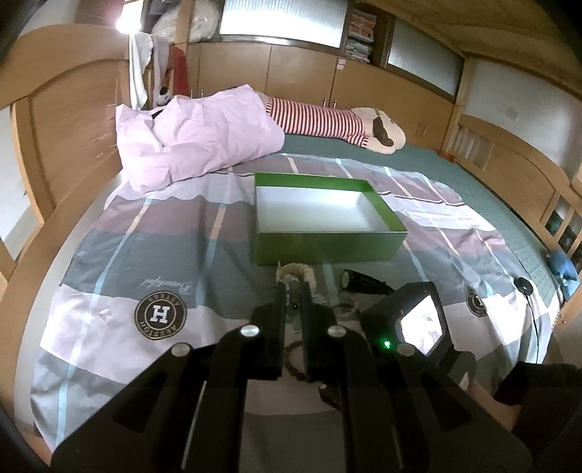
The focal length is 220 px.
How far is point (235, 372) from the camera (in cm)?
5.6
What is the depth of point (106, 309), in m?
0.23
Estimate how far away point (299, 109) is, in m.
0.97
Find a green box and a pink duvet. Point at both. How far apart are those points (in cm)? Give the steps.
Green box: pixel (310, 219), depth ≈ 48.0 cm
Pink duvet: pixel (196, 136), depth ≈ 53.5 cm
Gap across the image ≈ 37.7 cm
Depth gap = 53.5 - 48.0 = 5.5 cm
Total distance = sqrt(gap across the image^2 + depth gap^2) = sqrt(37.7^2 + 5.5^2) = 38.1 cm
